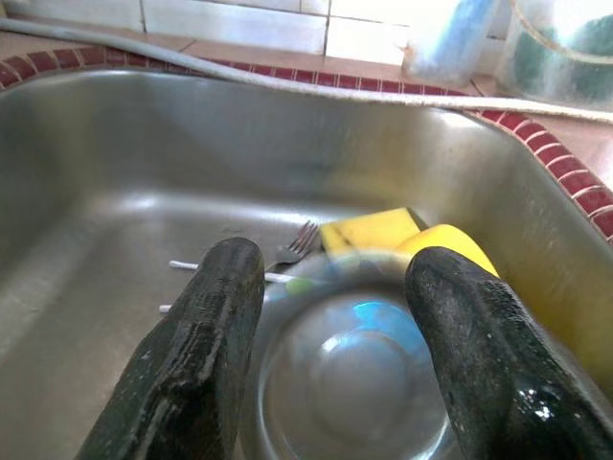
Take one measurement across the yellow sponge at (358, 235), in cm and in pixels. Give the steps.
Actual size ≈ 9.4 cm
Opposite edges: (323, 243), (416, 224)
Size in the image = √((416 − 323)² + (243 − 224)²) = 95 px
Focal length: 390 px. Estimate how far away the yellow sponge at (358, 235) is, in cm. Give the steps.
Distance = focal length × actual size ÷ size in the image = 390 × 9.4 ÷ 95 = 38.6 cm
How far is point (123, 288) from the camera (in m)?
0.34
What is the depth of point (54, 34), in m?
0.34
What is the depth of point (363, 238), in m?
0.36
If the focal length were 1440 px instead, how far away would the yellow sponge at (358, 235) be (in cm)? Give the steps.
Distance = focal length × actual size ÷ size in the image = 1440 × 9.4 ÷ 95 = 142.5 cm
